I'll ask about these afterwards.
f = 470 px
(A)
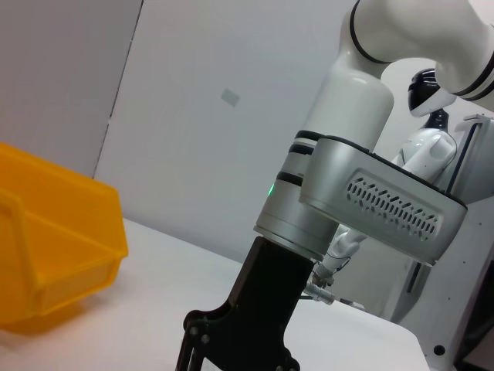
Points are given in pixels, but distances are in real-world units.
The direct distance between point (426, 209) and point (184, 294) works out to 37.0 cm.
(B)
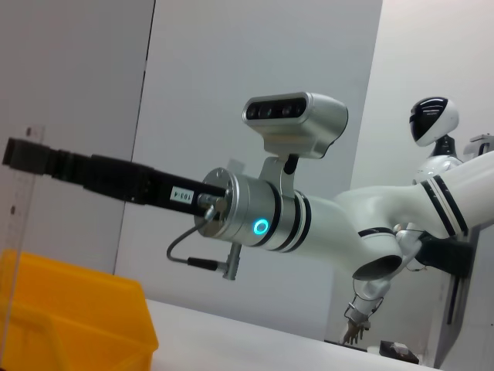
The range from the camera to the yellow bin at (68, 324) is 53.0 cm.
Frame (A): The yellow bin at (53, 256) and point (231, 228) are 37.9 cm apart.
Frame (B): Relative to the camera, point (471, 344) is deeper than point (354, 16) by 105.8 cm.
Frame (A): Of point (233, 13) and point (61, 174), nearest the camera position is point (61, 174).
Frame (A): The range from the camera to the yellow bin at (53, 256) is 51.5 cm.
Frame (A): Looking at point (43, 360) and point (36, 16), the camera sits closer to point (43, 360).
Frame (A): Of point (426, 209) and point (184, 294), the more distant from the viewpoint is point (184, 294).
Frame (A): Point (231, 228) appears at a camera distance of 84.4 cm.
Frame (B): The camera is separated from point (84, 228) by 76.6 cm.
